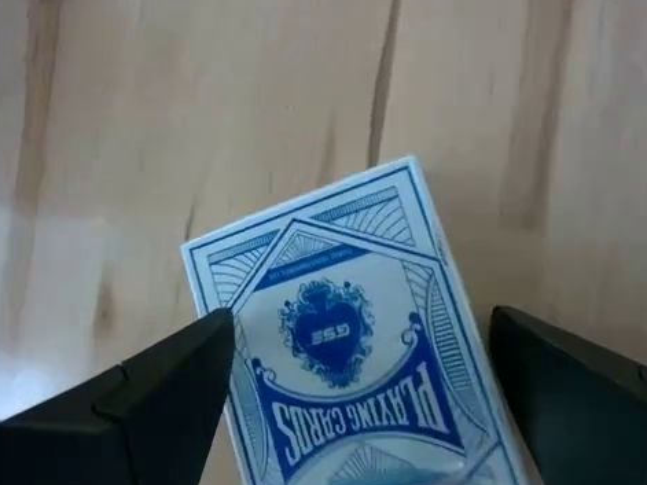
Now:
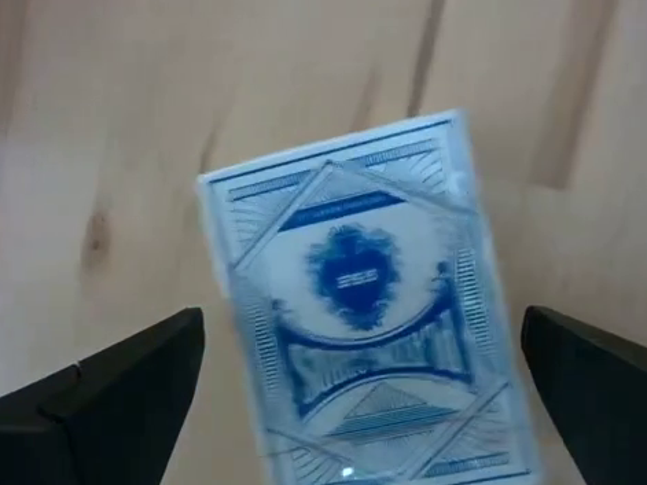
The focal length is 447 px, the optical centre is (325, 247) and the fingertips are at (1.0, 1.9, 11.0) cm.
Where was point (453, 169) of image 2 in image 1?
[416, 215]
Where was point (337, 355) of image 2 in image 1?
[316, 413]
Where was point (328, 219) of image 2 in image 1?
[299, 275]
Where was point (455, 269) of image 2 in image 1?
[429, 319]
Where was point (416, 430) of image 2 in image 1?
out of view
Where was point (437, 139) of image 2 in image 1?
[396, 187]
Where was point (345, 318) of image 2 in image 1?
[322, 375]
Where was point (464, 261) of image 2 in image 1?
[438, 310]
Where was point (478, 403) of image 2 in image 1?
[468, 466]
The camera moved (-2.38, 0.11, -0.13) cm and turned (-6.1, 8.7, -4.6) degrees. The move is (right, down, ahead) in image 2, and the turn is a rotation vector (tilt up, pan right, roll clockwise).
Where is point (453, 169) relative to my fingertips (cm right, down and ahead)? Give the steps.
In image 1: (416, 215)
Lens distortion: small
With the camera's turn undone = (416, 215) rotated by (6.1, -8.7, 4.6) degrees = (352, 172)
Shift in x = 352 - 453 = -101 px
Pixels from centre = 352 - 325 = 27 px
Depth = (focal length * move right - pixels from centre * move ahead) / shift = (447 * (-2.38) - 27 * (-0.13)) / (-101) = (-1063.86 - (-3.51)) / (-101) = -1060.35 / (-101) = 10.5 cm
Right of the camera = (x - centre x) * depth / focal length = (453 - 325) * 10.5 / 447 = 3.0 cm
Down from the camera = (y - centre y) * depth / focal length = (169 - 247) * 10.5 / 447 = -1.8 cm
Offset = (right, down, depth) - fingertips = (3.0, -1.8, 10.5) - (1.0, 1.9, 11.0) = (2.0, -3.7, -0.5) cm
If I closed now, would that point be between the fingertips? no
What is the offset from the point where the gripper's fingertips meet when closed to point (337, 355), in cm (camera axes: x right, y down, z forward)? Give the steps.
In image 1: (316, 413)
Lens distortion: small
With the camera's turn undone = (316, 413) rotated by (6.1, -8.7, 4.6) degrees = (238, 359)
Shift in x = 238 - 337 = -99 px
Pixels from centre = 238 - 325 = -87 px
Depth = (focal length * move right - pixels from centre * move ahead) / shift = (447 * (-2.38) - (-87) * (-0.13)) / (-99) = (-1063.86 - 11.31) / (-99) = -1075.17 / (-99) = 10.9 cm
Right of the camera = (x - centre x) * depth / focal length = (337 - 325) * 10.9 / 447 = 0.3 cm
Down from the camera = (y - centre y) * depth / focal length = (355 - 247) * 10.9 / 447 = 2.6 cm
Offset = (right, down, depth) - fingertips = (0.3, 2.6, 10.9) - (1.0, 1.9, 11.0) = (-0.7, 0.7, -0.1) cm
If I closed now, would that point be between the fingertips? yes
